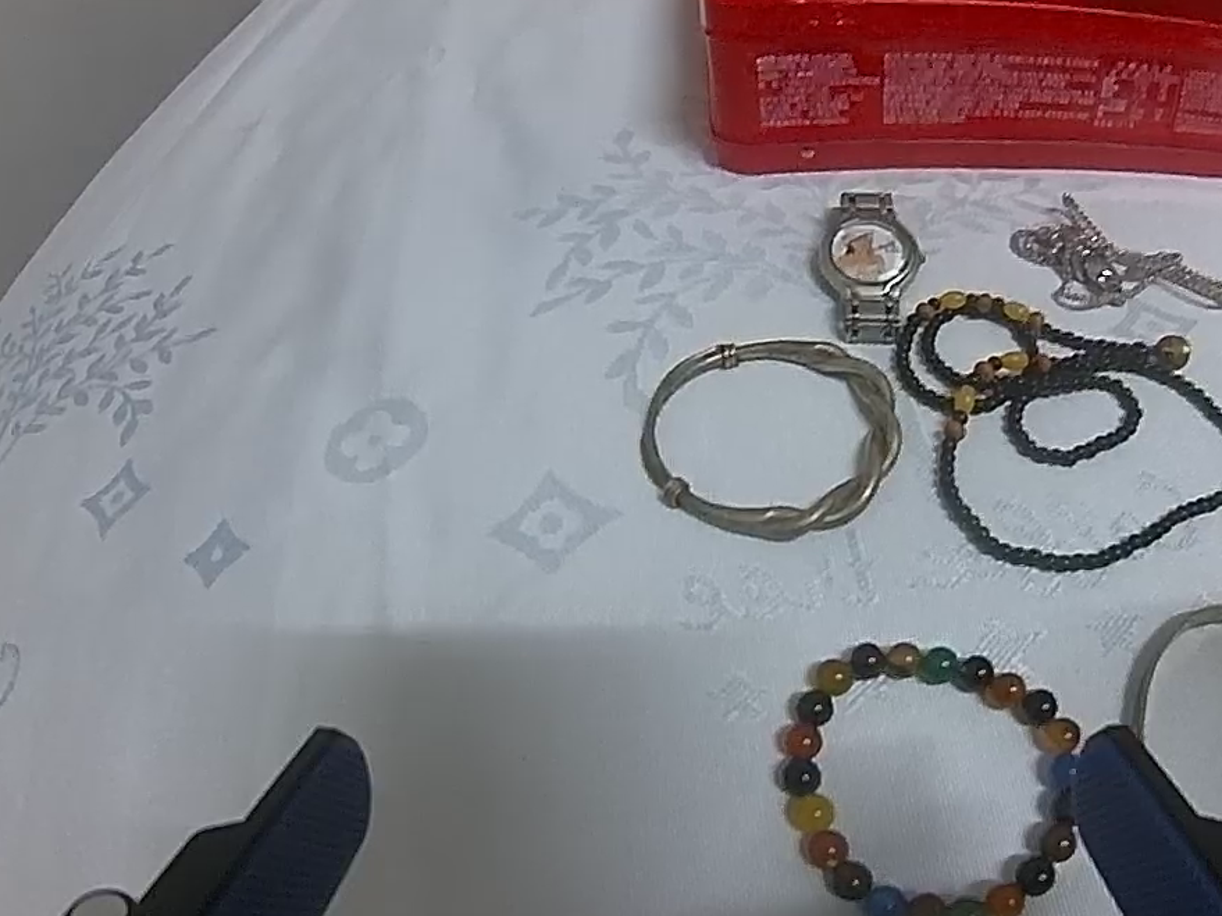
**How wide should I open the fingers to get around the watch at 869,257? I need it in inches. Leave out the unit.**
1

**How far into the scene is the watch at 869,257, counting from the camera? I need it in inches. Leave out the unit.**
10

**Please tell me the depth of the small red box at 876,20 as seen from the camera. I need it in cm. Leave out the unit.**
25

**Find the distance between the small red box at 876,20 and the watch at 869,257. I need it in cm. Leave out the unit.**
9

